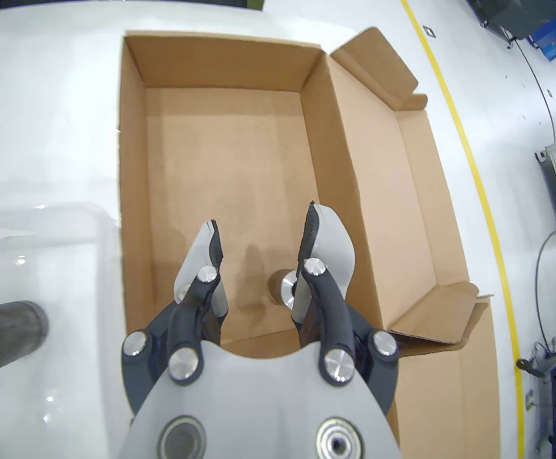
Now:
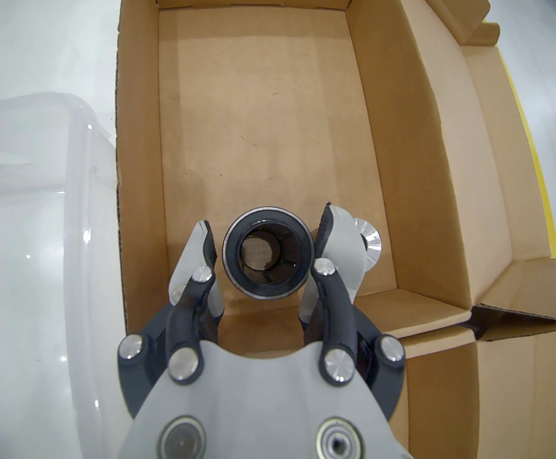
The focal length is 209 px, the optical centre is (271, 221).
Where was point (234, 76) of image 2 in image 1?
[210, 149]
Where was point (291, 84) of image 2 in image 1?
[256, 155]
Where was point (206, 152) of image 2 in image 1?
[187, 213]
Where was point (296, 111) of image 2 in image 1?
[260, 177]
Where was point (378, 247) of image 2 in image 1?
hidden
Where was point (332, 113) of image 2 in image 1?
[288, 178]
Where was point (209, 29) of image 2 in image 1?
[189, 107]
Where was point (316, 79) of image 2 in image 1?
[276, 150]
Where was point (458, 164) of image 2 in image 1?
[373, 228]
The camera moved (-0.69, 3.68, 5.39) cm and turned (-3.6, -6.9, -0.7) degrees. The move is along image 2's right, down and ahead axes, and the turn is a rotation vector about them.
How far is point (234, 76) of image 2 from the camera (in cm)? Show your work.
In image 1: (210, 149)
Lens distortion: small
With the camera's turn undone = (210, 149) rotated by (3.6, 6.9, 0.7) degrees = (236, 136)
Parallax in y = 136 - 76 = 60 px
Pixels from centre = 136 - 221 = -85 px
Depth = (focal length * move down - pixels from centre * move ahead) / parallax = (209 * 3.68 - (-85) * 5.39) / 60 = (769.12 - (-458.15)) / 60 = 1227.27 / 60 = 20.5 cm
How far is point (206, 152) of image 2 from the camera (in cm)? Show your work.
In image 1: (187, 213)
Lens distortion: small
With the camera's turn undone = (187, 213) rotated by (3.6, 6.9, 0.7) degrees = (215, 200)
Parallax in y = 200 - 152 = 48 px
Pixels from centre = 200 - 221 = -21 px
Depth = (focal length * move down - pixels from centre * move ahead) / parallax = (209 * 3.68 - (-21) * 5.39) / 48 = (769.12 - (-113.19)) / 48 = 882.31 / 48 = 18.4 cm
